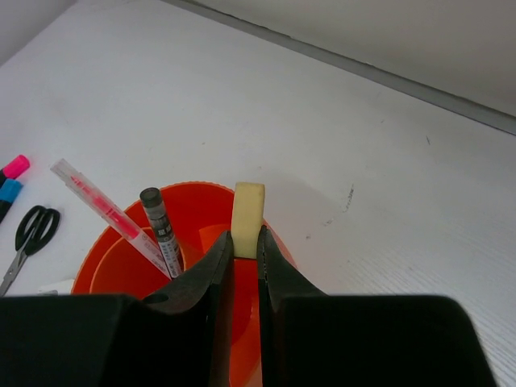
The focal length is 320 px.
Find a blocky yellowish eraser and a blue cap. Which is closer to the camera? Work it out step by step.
Blocky yellowish eraser: pixel (250, 193), depth ≈ 13.8 cm
Blue cap: pixel (11, 187), depth ≈ 44.9 cm
Comparison: 13.8 < 44.9
Closer to the camera: blocky yellowish eraser
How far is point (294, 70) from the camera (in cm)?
37.7
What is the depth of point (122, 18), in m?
0.615
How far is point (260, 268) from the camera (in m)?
0.098
